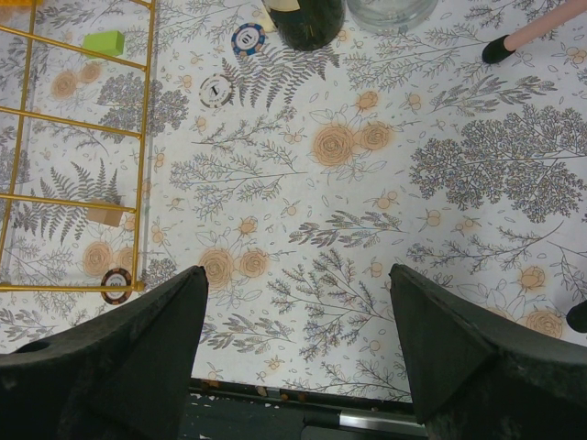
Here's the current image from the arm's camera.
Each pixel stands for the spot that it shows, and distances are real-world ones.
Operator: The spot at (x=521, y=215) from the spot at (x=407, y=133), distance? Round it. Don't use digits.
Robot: twelve centimetres
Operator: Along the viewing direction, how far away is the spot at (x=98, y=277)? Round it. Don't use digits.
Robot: forty-four centimetres
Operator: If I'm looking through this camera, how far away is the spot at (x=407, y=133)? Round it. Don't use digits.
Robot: thirty-eight centimetres
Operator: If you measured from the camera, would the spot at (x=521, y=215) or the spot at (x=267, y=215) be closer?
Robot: the spot at (x=521, y=215)
